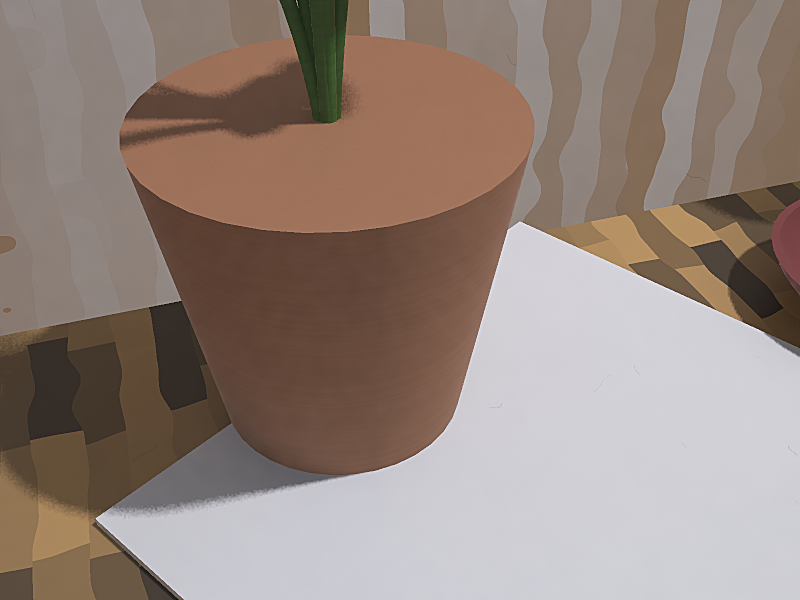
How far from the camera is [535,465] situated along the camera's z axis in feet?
0.983

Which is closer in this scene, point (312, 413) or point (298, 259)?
point (298, 259)

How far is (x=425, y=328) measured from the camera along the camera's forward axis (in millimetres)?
257

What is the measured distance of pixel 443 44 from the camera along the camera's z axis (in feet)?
1.673

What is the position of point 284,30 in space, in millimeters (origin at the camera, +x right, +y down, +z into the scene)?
(-57, -133, 478)

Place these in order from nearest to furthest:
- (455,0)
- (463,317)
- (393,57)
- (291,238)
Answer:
(291,238) → (463,317) → (393,57) → (455,0)

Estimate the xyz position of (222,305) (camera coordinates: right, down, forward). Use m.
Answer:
(-0.046, 0.001, 0.250)

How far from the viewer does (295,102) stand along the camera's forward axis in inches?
10.71

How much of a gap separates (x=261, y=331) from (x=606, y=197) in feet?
1.321

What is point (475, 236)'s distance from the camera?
9.60 inches

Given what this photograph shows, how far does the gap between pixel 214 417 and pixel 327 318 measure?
95 millimetres

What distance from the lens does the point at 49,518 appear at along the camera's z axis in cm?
28.7

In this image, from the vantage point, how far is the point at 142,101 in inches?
10.73

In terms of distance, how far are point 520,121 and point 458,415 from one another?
0.103 metres

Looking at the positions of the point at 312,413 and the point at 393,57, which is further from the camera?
the point at 393,57

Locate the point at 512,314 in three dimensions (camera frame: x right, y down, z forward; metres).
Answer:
(0.042, 0.005, 0.358)

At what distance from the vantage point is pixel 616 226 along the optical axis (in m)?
0.409

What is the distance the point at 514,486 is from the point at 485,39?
29.7 centimetres

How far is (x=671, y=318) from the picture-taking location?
14.01 inches

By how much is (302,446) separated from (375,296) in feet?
0.227

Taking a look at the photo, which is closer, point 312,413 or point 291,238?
point 291,238

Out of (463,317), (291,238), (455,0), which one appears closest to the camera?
(291,238)

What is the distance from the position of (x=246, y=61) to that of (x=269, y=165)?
0.064 m
